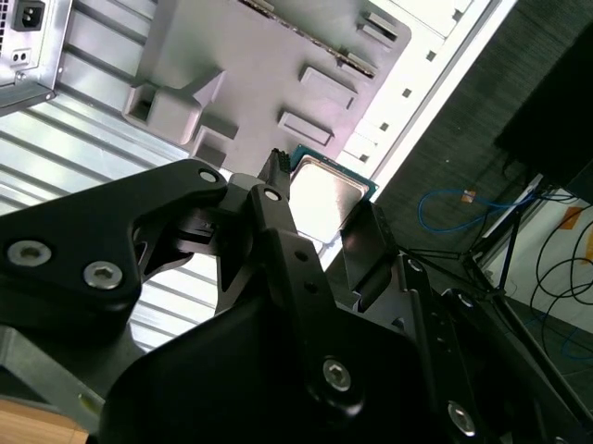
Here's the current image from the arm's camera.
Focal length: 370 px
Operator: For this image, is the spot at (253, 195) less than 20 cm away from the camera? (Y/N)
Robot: Y.
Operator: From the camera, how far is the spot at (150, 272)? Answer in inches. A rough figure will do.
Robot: 4 in.
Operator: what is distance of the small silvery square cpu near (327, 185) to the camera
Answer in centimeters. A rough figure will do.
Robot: 16 cm.
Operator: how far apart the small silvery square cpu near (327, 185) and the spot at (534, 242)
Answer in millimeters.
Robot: 1443 mm.
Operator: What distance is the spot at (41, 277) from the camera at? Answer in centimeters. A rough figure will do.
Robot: 6 cm.
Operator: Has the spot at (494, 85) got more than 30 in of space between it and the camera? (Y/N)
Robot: Y.
